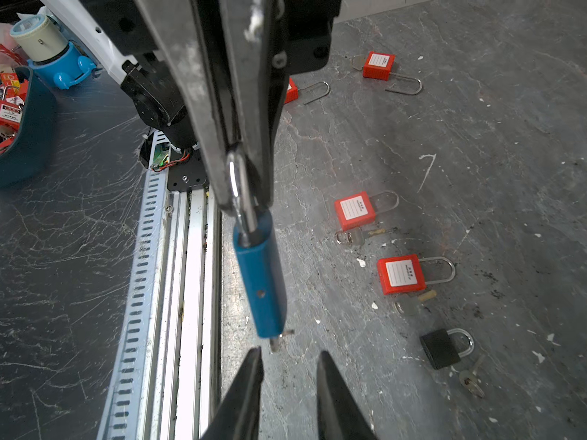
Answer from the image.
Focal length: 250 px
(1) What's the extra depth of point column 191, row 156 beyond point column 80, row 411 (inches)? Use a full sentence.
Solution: Point column 191, row 156 is more remote from the camera than point column 80, row 411 by 4.9in.
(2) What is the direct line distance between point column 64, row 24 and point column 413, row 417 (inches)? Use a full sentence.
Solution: In the real scene, point column 64, row 24 and point column 413, row 417 are separated by 21.8in, point to point.
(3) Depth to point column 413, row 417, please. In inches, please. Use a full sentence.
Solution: The distance between the lens and point column 413, row 417 is 10.3in.
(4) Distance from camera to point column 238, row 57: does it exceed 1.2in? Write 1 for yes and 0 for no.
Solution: 1
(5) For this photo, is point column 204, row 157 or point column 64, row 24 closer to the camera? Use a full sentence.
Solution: Between point column 204, row 157 and point column 64, row 24, the one more in the foreground is point column 204, row 157.
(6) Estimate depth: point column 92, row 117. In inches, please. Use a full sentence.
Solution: The range from the camera to point column 92, row 117 is 20.2in.
